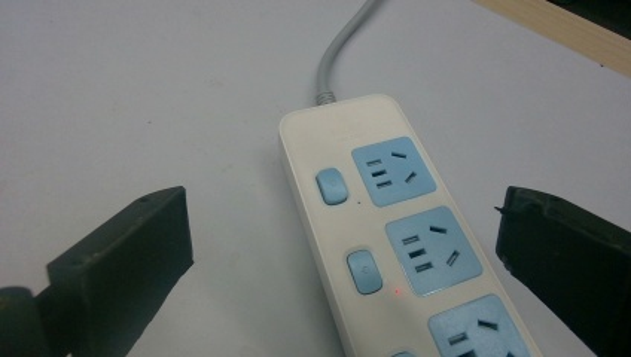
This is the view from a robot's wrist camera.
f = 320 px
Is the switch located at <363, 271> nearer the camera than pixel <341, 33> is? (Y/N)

Y

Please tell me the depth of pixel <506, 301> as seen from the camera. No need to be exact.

13 centimetres

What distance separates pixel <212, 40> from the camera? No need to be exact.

24 centimetres

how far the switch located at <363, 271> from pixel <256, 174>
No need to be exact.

9 centimetres

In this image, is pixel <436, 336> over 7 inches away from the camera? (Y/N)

N

